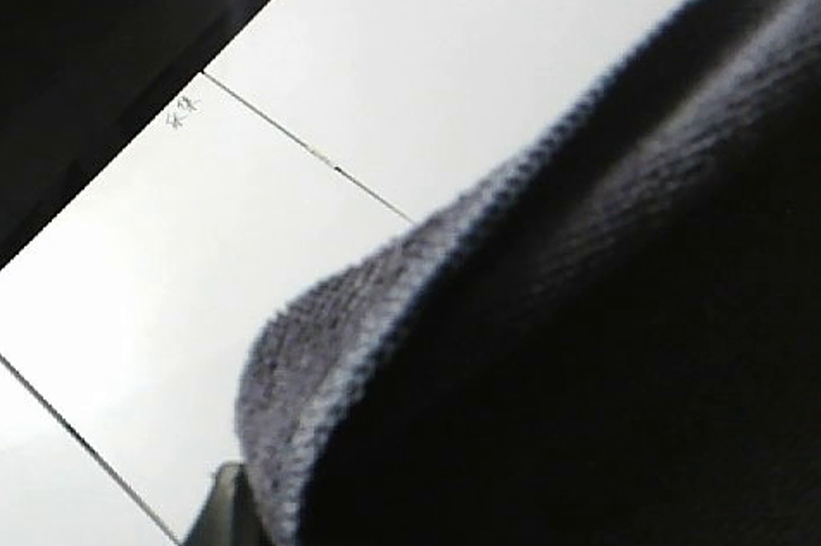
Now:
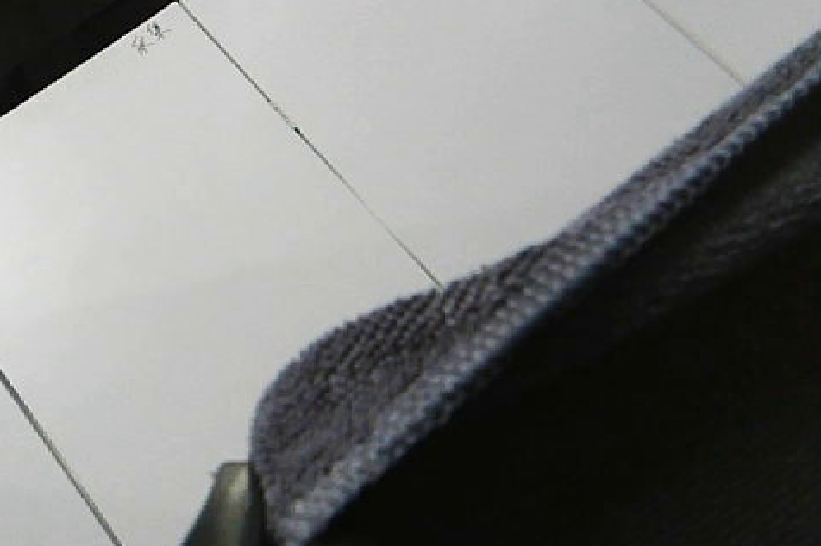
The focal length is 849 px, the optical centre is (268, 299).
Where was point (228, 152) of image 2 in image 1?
[275, 203]
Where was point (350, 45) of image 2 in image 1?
[374, 77]
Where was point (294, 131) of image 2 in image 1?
[335, 171]
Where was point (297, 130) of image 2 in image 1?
[338, 168]
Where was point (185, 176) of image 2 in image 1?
[238, 235]
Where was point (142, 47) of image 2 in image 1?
[176, 122]
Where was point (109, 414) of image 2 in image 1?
[207, 478]
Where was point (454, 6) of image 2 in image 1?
[469, 17]
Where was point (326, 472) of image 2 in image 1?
moved
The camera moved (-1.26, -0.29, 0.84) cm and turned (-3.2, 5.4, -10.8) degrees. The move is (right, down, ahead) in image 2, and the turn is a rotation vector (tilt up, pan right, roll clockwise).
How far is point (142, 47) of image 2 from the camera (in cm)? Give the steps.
Match in image 1: (176, 122)
Lens distortion: small
Corrected for the turn = (176, 122) rotated by (3.2, -5.4, 10.8) degrees = (133, 47)
Shift in x = 133 - 142 = -9 px, too small to triangulate
Depth by eye ≈ 96.9 cm
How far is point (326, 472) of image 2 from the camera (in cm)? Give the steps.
Match in image 1: it moved, so can't triangulate
Depth by eye ≈ 10.2 cm
